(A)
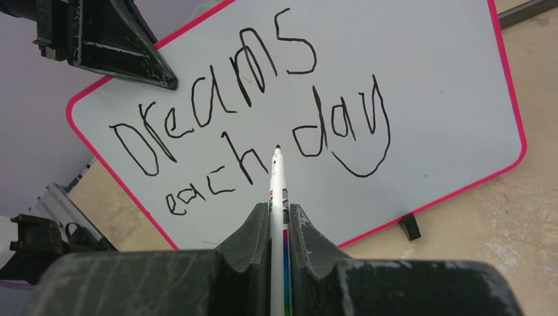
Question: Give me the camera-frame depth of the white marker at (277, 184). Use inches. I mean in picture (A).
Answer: 6 inches

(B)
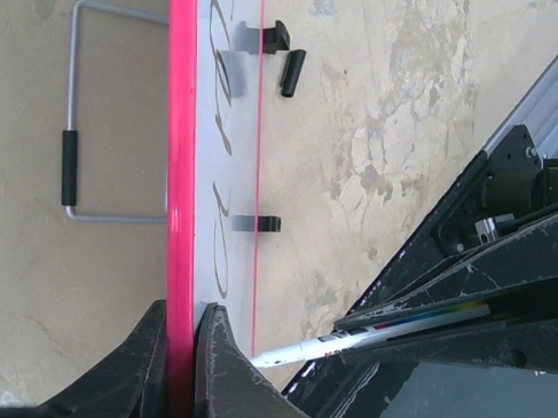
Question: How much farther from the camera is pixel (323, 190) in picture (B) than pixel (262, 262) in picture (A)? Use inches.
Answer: 16 inches

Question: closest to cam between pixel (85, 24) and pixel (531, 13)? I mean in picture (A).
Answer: Pixel (85, 24)

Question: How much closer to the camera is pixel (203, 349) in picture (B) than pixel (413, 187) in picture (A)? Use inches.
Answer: 9 inches

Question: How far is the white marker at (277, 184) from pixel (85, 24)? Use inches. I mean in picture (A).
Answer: 9 inches

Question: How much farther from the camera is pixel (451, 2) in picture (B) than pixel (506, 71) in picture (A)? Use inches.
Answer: 12 inches

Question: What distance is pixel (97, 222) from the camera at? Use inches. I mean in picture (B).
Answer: 14 inches

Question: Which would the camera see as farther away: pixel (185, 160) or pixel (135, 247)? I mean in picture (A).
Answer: Pixel (135, 247)

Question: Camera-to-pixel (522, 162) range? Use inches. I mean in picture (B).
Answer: 26 inches

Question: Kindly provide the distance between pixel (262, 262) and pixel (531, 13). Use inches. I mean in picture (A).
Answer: 22 inches

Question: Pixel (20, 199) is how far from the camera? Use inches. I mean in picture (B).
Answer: 12 inches

